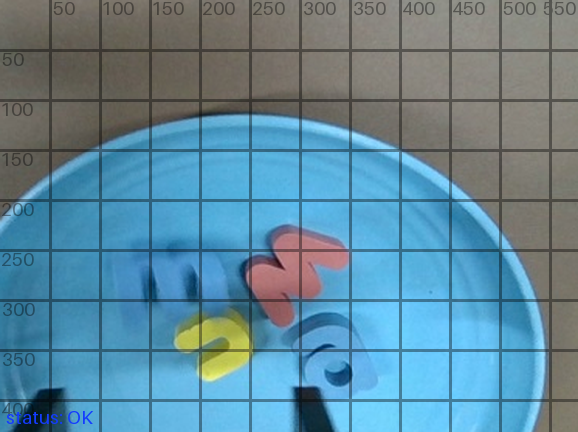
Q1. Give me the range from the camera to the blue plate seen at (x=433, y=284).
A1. 0.208 m.

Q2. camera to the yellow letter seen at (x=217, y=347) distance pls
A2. 0.212 m.

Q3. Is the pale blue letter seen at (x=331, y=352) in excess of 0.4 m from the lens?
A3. No.

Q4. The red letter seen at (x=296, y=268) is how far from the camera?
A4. 0.198 m.

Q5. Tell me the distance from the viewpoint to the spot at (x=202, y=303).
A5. 0.206 m.

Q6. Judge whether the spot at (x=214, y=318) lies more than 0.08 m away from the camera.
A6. Yes.

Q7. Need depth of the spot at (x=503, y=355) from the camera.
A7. 0.213 m.

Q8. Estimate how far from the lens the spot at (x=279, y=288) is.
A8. 0.200 m.

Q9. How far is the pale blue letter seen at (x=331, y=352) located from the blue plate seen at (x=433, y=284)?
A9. 0.042 m.

